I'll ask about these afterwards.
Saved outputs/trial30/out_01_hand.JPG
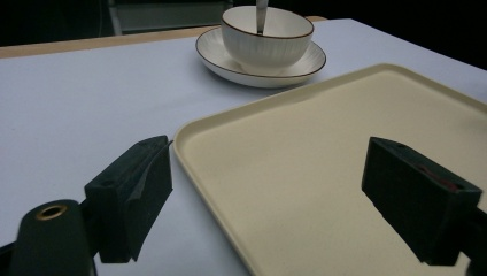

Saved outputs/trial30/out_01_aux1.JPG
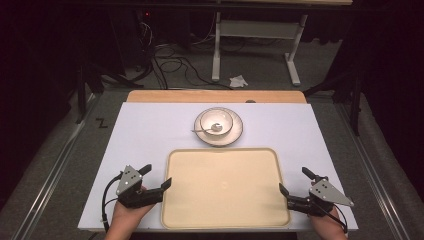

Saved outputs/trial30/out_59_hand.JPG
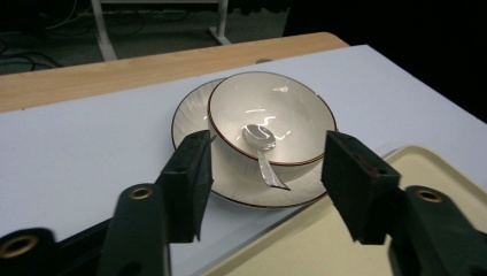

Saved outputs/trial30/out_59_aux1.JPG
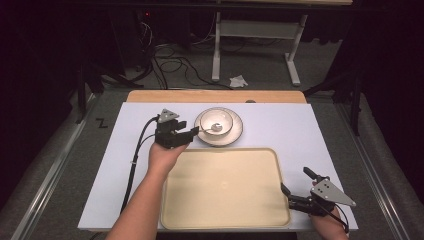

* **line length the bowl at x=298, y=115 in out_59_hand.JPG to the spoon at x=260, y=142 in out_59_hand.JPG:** 4.9 centimeters
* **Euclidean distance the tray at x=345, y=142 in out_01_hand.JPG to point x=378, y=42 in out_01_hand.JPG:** 36.6 centimeters
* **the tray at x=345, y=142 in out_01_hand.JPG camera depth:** 25.7 centimeters
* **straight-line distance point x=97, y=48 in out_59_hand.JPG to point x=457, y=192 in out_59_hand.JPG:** 180.4 centimeters
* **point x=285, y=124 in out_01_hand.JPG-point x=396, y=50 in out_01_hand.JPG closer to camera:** Point x=285, y=124 in out_01_hand.JPG
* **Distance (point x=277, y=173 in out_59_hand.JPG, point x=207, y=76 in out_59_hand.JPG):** 21.7 centimeters
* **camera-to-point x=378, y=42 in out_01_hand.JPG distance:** 51.0 centimeters
